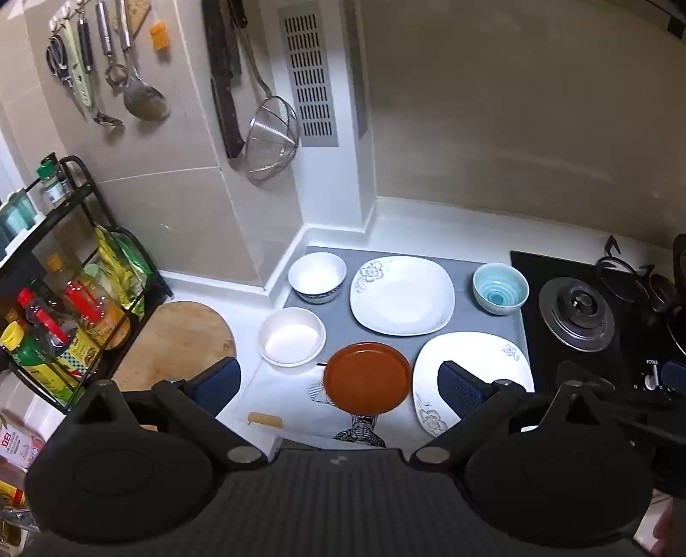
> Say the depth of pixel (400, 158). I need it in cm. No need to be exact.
The camera is 72 cm from pixel (400, 158).
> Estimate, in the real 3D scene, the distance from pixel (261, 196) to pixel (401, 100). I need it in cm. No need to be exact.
Somewhere around 38 cm.
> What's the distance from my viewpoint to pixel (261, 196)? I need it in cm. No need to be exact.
Its depth is about 57 cm.
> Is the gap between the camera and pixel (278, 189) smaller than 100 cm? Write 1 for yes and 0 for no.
1
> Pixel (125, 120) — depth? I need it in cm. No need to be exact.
Approximately 39 cm.
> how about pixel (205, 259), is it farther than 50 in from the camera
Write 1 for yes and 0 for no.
0
